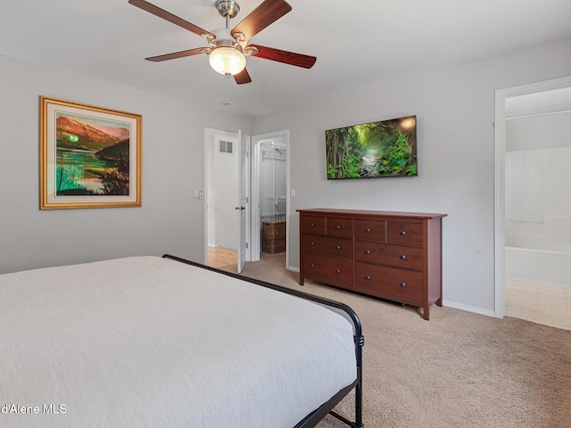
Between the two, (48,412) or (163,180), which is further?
(163,180)

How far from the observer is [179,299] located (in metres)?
1.42

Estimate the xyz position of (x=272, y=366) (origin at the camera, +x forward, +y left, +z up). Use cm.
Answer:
(97, 4, -49)

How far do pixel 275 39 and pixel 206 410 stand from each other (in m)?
2.61

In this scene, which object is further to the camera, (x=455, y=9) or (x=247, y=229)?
(x=247, y=229)

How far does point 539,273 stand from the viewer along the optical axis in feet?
13.1

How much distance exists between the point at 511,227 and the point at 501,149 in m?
2.44

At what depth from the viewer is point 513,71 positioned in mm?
2759

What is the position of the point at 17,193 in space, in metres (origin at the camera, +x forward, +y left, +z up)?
(2.86, 2.56, 0.19)

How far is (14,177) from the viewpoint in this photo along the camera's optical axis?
284 centimetres

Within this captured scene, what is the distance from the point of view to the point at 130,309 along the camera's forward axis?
4.29ft

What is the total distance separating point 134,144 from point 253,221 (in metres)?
2.22

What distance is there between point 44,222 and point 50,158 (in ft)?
2.11

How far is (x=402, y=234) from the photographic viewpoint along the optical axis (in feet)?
9.63

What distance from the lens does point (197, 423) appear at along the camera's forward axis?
0.76m

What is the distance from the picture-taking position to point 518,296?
352 cm

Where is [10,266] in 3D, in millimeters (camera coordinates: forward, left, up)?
(2842, 2605, -495)

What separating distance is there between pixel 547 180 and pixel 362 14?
4.00 metres

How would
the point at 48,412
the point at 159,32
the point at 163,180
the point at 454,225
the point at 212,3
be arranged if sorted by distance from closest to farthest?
the point at 48,412, the point at 212,3, the point at 159,32, the point at 454,225, the point at 163,180

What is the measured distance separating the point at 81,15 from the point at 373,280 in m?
3.38

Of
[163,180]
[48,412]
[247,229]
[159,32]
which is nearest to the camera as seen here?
[48,412]

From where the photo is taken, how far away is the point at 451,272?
3144mm
